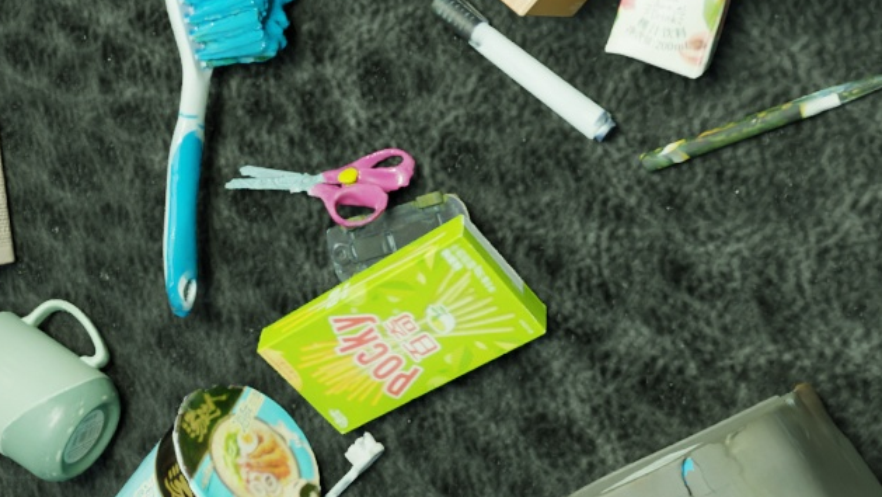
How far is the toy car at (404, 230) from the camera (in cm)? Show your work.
Edge pixels: (327, 259), (454, 194)
Physical size across the line of sight ≈ 8.6 cm
Apparent size = √((454 - 327)² + (259 - 194)²) = 143 px
Focal length ≈ 1290 px
Depth = focal length × physical size / apparent size = 1290 × 8.6 / 143 = 77.6 cm
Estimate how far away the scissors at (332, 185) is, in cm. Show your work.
Edge pixels: (225, 186), (415, 163)
Physical size across the line of sight ≈ 11.9 cm
Apparent size = √((415 - 225)² + (186 - 163)²) = 191 px
Depth = focal length × physical size / apparent size = 1290 × 11.9 / 191 = 80.4 cm
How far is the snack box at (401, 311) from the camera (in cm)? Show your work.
Edge pixels: (297, 393), (514, 269)
Physical size across the line of sight ≈ 15.0 cm
Apparent size = √((514 - 297)² + (393 - 269)²) = 250 px
Depth = focal length × physical size / apparent size = 1290 × 15.0 / 250 = 77.4 cm
